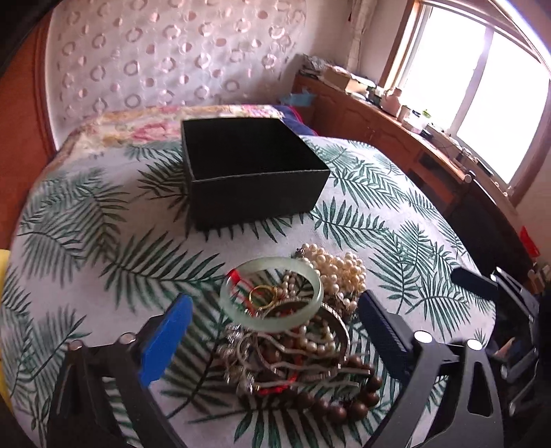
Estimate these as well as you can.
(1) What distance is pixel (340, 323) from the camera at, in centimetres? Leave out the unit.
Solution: 13
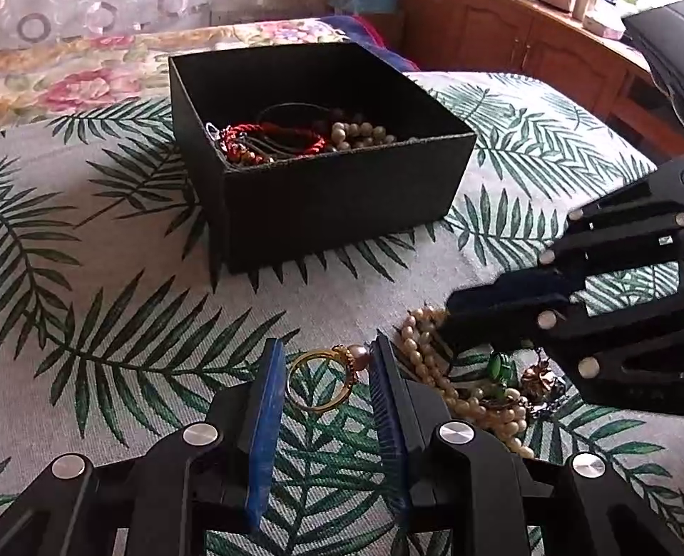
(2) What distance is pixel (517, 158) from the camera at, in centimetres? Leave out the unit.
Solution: 31
